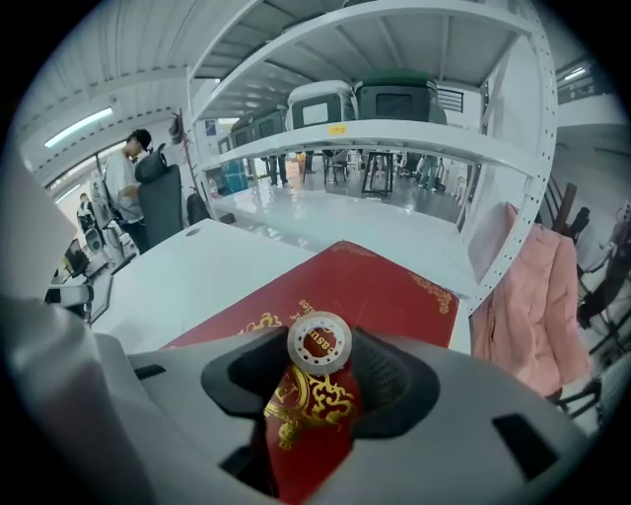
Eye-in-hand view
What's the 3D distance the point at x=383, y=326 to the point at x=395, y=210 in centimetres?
109.8 cm.

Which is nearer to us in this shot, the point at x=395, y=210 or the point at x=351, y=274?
The point at x=351, y=274.

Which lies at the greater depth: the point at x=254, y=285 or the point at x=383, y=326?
The point at x=254, y=285.

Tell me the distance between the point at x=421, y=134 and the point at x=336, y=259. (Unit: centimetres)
44.9 cm.

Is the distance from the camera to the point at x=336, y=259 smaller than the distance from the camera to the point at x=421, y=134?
Yes.

